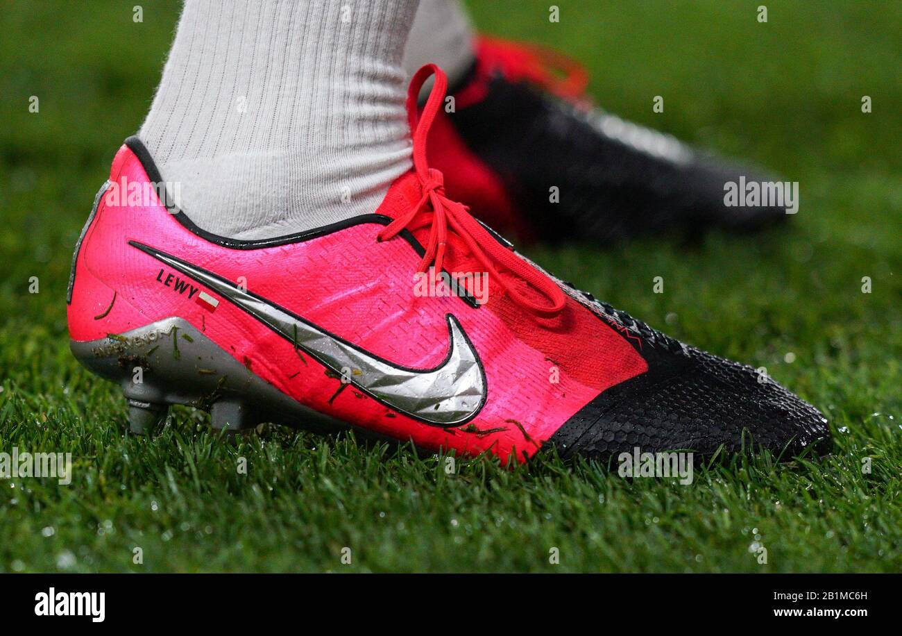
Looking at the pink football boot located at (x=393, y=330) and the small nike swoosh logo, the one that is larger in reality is the pink football boot.
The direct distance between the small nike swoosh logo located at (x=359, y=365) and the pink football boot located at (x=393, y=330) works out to 18 mm.
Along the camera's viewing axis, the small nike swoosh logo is 527 mm out.
